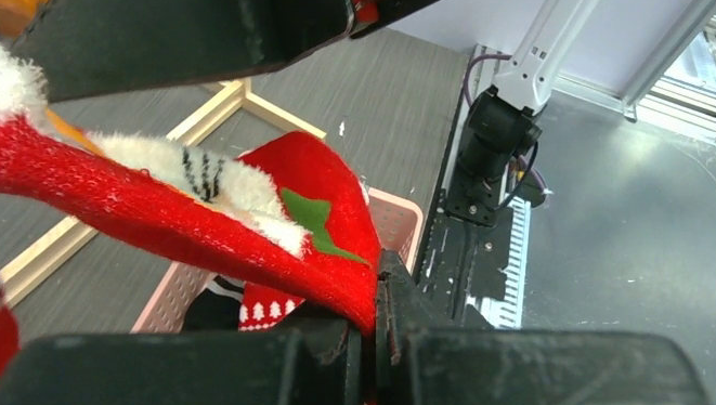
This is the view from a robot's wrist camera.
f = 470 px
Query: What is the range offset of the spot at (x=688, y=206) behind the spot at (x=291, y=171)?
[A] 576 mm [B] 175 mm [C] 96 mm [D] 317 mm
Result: [A]
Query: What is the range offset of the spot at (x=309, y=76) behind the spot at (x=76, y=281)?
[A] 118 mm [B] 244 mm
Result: [B]
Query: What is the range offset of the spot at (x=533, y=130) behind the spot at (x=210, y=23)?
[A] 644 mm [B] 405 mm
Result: [B]
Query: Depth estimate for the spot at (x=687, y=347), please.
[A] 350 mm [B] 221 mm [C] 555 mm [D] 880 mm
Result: [C]
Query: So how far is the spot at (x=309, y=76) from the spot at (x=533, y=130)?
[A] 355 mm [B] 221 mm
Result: [A]
